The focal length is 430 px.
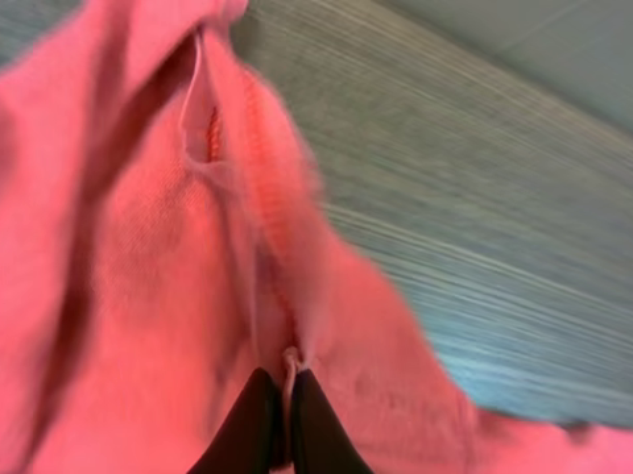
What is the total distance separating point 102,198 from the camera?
0.124 metres

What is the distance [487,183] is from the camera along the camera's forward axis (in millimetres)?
199

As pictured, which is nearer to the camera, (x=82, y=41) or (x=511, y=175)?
(x=82, y=41)

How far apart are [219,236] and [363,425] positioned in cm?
8.3

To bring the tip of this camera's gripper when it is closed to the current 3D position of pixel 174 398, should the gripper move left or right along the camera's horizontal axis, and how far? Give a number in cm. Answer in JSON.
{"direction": "left", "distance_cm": 3.4}

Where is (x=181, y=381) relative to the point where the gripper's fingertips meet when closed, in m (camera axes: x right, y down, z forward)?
(-0.032, 0.008, 0.028)

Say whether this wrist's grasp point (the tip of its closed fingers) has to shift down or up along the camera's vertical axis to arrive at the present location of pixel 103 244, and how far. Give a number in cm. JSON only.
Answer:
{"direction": "up", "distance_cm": 3.2}

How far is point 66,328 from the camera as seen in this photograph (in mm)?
114

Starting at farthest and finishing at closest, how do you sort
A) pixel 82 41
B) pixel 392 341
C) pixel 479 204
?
1. pixel 479 204
2. pixel 392 341
3. pixel 82 41

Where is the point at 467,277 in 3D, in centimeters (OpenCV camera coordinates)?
(6.3, 1.7, 18.4)

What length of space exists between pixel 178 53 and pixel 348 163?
0.073 meters

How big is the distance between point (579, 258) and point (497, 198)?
5.7 centimetres

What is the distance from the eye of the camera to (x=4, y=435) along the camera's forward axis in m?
0.103

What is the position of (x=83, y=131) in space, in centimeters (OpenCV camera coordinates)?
(-6.7, -3.1, 11.9)

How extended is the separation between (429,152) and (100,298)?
0.141m

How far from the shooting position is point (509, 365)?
18.5 cm

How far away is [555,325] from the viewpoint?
202mm

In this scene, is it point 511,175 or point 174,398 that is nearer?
point 174,398

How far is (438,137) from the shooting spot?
19.2 cm

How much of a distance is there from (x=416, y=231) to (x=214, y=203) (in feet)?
0.273

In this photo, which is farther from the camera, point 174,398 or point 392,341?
point 392,341

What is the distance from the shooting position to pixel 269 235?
14.1 centimetres

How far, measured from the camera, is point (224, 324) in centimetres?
13.3

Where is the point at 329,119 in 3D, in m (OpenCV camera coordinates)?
(0.005, -0.046, 0.168)

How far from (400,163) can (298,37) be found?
6.5 cm

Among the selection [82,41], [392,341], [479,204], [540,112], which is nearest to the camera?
[82,41]

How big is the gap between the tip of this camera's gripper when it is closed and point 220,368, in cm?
4.1
